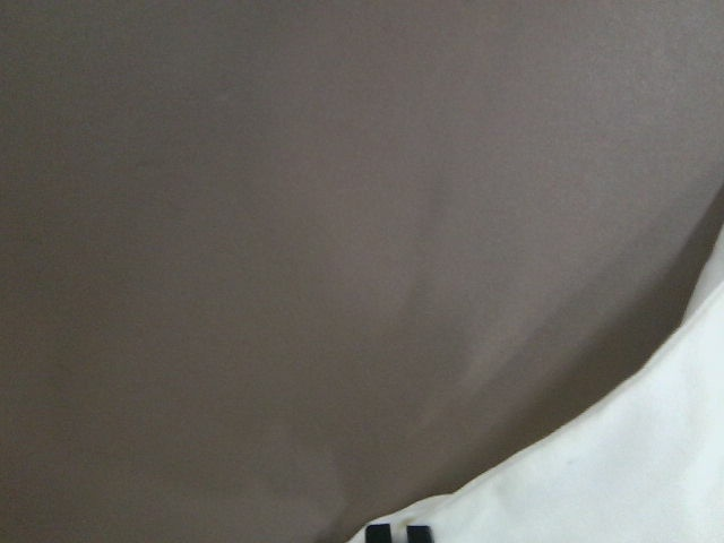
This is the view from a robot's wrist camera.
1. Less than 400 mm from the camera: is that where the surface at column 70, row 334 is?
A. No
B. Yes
B
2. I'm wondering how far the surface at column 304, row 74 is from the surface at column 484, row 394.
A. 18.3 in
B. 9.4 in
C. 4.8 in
C
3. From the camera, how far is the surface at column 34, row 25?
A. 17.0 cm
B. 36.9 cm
A
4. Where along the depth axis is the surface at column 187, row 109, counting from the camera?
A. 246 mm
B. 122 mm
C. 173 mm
C
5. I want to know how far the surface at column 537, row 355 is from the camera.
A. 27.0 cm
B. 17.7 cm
B
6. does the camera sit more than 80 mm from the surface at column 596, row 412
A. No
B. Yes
B
